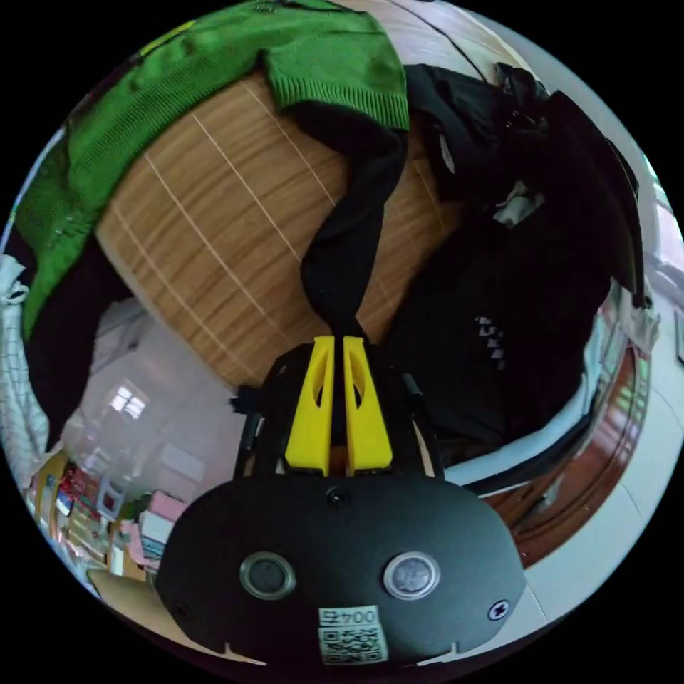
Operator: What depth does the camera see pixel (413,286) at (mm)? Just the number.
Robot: 253
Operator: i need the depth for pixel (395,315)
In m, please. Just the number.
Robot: 0.273
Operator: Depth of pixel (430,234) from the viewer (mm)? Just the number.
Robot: 233
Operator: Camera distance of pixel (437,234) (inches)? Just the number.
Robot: 9.2
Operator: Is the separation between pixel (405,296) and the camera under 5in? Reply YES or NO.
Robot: NO
